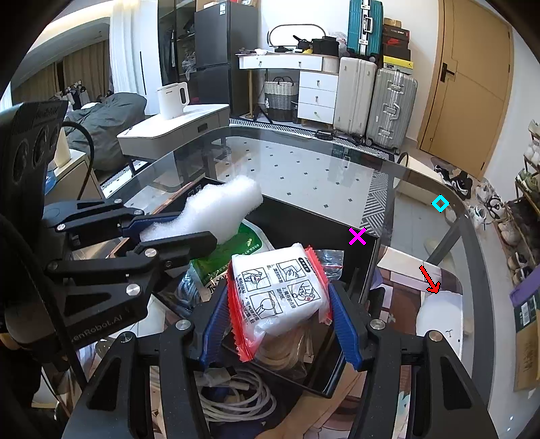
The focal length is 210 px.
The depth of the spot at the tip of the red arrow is 0.191 meters.
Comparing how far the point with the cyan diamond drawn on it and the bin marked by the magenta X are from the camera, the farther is the point with the cyan diamond drawn on it.
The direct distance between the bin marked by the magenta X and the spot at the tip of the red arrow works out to 0.149 meters.
